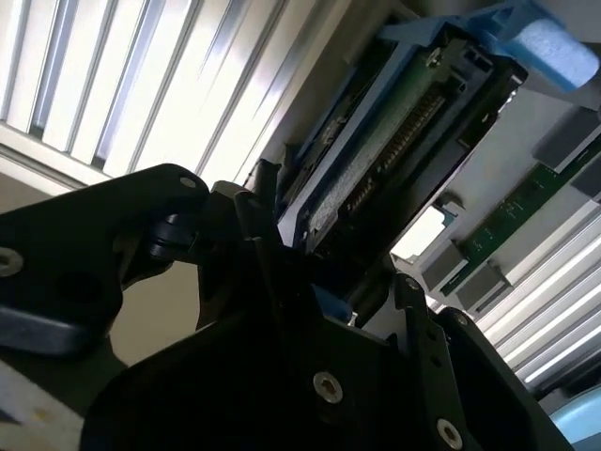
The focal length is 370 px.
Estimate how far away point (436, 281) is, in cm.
26.2
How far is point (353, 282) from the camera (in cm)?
10.5
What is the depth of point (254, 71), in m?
0.218
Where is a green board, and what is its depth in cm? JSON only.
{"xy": [543, 182], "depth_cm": 22.7}
